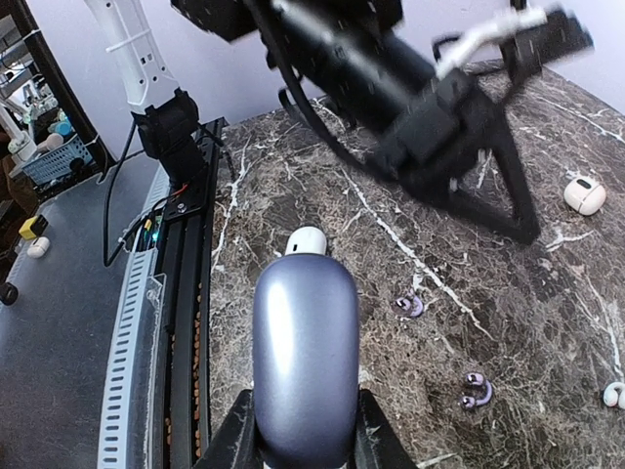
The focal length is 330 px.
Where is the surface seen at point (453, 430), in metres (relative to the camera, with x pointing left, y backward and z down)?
(-0.107, -0.195, 0.139)

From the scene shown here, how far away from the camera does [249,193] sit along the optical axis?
1.468 feet

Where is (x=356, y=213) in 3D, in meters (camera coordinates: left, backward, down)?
(-0.060, -0.369, -0.024)

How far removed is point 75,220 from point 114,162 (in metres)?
0.19

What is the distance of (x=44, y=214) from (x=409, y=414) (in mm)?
824

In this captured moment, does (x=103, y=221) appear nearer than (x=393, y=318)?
No

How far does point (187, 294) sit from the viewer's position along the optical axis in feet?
1.15

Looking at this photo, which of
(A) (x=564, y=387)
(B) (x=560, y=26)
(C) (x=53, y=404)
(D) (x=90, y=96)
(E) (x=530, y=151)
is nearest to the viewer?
(B) (x=560, y=26)

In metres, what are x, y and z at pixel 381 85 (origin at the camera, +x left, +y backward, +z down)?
(-0.040, -0.157, -0.077)

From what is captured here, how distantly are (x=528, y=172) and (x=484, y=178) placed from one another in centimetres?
6.2

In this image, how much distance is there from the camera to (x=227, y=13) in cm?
16.4

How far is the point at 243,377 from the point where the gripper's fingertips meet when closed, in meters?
0.19

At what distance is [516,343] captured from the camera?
8.76 inches

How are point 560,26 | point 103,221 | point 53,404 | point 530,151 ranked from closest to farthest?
1. point 560,26
2. point 53,404
3. point 530,151
4. point 103,221

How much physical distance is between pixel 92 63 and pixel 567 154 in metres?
0.83

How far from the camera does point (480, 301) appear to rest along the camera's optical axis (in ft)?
0.85

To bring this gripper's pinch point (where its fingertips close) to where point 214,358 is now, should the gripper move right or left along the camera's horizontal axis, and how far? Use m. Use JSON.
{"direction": "left", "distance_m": 0.082}

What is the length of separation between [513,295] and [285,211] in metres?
0.27

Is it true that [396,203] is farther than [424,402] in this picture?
Yes

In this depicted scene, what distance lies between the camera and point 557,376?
19.2 cm

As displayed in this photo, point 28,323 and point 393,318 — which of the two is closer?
point 393,318

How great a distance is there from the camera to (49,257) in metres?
0.49

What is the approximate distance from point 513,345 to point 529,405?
0.172 ft

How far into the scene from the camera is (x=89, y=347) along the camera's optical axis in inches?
12.81

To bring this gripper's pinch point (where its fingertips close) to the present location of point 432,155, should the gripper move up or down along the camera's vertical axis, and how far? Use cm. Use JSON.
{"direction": "up", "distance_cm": 8.9}

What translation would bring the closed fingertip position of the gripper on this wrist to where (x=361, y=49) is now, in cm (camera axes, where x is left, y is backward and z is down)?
(-3.1, -6.3, -15.0)

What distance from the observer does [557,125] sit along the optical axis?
388mm
